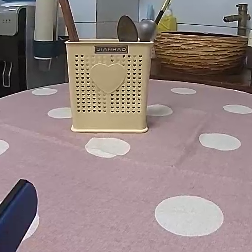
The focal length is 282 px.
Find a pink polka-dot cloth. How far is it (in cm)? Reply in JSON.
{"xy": [148, 172], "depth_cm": 35.9}
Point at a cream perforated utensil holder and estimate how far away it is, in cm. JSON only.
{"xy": [109, 92], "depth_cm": 46.0}
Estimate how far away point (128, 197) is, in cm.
30.4
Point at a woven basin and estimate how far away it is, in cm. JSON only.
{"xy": [201, 50], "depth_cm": 94.5}
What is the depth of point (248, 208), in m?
0.282
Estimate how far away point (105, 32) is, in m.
1.178
